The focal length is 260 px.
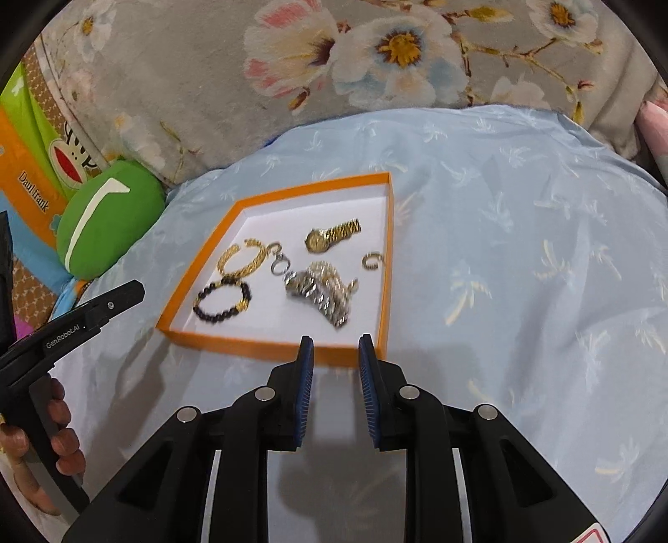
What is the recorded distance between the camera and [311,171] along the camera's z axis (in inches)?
13.75

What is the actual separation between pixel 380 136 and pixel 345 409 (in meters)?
0.341

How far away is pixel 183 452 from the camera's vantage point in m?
0.049

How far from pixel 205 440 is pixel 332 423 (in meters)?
0.096

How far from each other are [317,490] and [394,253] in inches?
7.47

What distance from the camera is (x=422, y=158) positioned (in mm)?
288

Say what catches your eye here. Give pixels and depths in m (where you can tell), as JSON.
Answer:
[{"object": "grey floral blanket", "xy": [355, 63], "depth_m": 0.299}, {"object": "small gold hoop earring", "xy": [372, 261]}, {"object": "black bead bracelet", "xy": [223, 301]}, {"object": "silver ring", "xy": [279, 265]}, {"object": "gold twisted bangle", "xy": [244, 260]}, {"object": "gold watch", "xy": [332, 236], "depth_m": 0.245}]

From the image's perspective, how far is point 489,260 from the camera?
187mm

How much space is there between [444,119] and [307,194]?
0.792 ft

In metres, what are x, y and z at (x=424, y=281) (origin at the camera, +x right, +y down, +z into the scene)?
(0.069, 0.000, 0.193)

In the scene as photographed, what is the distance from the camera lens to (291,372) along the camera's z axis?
0.093 metres

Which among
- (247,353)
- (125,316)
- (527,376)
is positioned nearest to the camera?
(527,376)

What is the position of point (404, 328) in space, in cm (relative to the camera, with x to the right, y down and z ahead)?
(4.8, 3.3, 17.2)

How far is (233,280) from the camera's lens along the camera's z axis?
0.251m

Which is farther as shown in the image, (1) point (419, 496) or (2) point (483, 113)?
(2) point (483, 113)

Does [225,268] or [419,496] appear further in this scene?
[225,268]

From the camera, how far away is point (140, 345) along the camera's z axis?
0.234 metres

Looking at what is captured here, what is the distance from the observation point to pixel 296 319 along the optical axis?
0.670 feet
